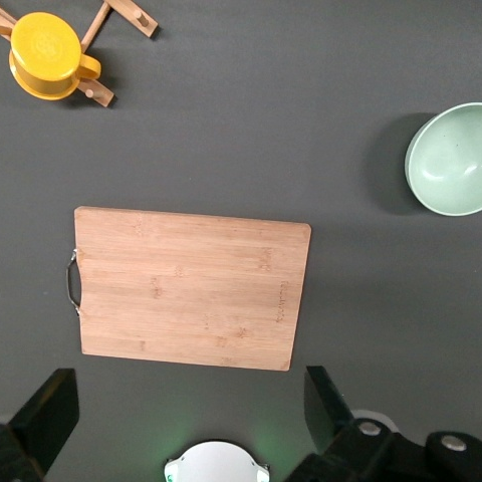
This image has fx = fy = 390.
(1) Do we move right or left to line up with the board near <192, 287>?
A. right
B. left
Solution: B
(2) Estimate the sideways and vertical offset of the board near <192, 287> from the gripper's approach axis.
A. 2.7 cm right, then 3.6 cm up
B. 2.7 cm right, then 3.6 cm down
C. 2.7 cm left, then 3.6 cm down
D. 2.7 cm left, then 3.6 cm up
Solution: C
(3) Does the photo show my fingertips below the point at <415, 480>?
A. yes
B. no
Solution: B
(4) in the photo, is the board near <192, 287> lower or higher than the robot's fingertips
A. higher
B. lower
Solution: A
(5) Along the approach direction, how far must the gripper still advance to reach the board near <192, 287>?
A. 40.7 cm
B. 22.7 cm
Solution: A
